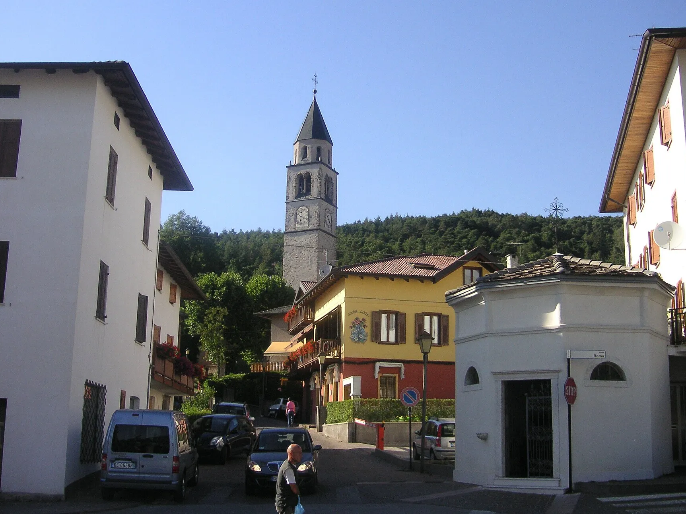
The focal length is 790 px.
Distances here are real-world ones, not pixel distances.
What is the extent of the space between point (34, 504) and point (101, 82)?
31.7 ft

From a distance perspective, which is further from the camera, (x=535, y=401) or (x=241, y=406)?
(x=241, y=406)

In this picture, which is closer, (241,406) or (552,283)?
(552,283)

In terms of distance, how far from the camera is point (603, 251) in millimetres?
65335

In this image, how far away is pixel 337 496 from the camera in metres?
17.7

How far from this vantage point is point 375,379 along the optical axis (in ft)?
127

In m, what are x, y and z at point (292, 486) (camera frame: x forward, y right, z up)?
(10.60, -0.68, -3.09)

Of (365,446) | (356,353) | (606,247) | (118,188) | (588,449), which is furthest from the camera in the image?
(606,247)

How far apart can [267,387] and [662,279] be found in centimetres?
4290

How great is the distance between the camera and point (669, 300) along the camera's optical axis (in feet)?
62.9

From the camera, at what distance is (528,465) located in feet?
57.5

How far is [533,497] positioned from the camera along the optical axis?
16.2m

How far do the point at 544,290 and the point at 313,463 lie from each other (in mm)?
6625

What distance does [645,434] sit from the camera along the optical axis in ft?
56.1

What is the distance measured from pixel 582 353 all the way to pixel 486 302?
2557 mm

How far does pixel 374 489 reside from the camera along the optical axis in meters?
18.6

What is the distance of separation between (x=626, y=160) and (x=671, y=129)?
6.74 m

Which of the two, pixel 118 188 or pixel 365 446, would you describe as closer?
pixel 118 188

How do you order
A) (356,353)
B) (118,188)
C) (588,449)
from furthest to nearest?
1. (356,353)
2. (118,188)
3. (588,449)

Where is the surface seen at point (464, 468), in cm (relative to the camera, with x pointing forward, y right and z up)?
(1908, 295, -514)

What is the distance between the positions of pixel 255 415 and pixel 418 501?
4103 centimetres

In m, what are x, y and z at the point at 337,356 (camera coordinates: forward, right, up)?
(39.91, -0.28, -5.02)

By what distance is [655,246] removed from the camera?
26.5m
